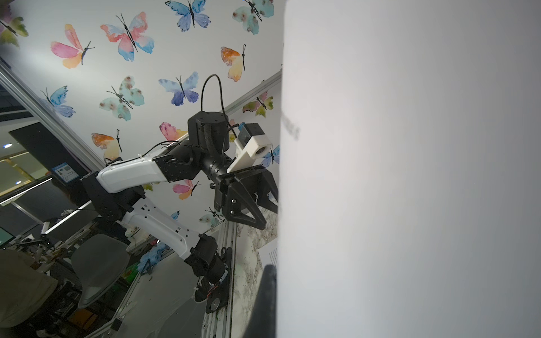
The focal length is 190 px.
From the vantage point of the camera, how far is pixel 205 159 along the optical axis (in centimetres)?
35.8

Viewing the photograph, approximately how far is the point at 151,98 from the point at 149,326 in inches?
28.79

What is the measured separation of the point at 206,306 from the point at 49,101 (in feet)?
2.650

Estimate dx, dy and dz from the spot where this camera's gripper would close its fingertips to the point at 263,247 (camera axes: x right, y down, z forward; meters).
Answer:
(-0.029, 0.193, 0.527)

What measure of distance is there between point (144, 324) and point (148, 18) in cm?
95.6

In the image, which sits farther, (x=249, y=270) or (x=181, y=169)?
(x=249, y=270)

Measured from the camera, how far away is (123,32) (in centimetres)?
62.3

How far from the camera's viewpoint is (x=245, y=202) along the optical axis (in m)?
0.277

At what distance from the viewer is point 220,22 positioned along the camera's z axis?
0.657 meters

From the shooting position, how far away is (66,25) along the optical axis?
1.923 feet

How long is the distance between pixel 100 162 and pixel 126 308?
21.75 inches

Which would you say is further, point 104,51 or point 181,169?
point 104,51

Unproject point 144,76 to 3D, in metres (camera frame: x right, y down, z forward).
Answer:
(-0.454, -0.303, 0.672)

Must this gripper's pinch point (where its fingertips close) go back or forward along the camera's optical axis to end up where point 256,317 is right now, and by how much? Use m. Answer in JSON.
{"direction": "back", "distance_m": 0.032}

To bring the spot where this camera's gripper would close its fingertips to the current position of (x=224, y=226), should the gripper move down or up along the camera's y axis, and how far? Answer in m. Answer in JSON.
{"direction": "down", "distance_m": 0.195}

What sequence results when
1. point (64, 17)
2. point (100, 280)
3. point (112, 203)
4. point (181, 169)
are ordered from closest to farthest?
point (181, 169) < point (112, 203) < point (64, 17) < point (100, 280)

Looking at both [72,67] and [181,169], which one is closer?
[181,169]

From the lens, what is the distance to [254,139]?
0.265 metres

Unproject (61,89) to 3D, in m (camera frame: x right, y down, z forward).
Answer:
(-0.701, -0.244, 0.629)

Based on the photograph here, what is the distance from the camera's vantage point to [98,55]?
24.65 inches

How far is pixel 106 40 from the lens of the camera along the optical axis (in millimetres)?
620

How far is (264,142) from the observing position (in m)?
0.277

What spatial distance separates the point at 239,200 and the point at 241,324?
0.366 meters

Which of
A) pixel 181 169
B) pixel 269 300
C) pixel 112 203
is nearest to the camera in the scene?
pixel 269 300

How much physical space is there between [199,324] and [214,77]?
0.747 metres

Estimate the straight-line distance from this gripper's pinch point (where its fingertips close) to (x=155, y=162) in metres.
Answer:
0.355

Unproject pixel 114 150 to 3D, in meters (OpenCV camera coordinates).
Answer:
(-0.603, -0.061, 0.721)
